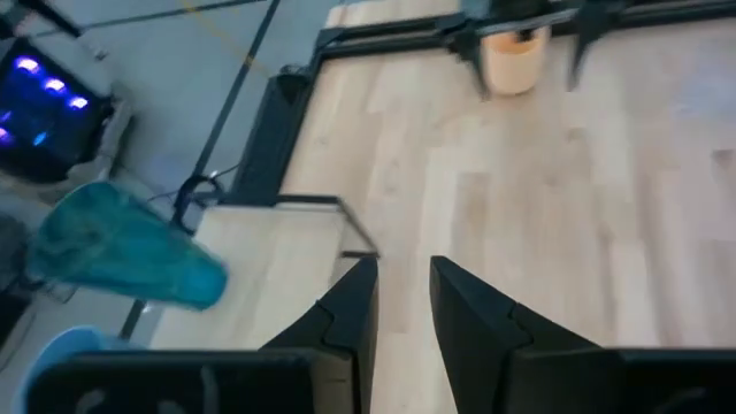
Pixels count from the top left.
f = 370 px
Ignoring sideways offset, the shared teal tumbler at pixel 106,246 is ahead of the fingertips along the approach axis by 17 cm.
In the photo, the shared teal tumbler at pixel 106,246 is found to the left of the gripper.
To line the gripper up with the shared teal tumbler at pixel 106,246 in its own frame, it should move 23 cm left and 8 cm down.
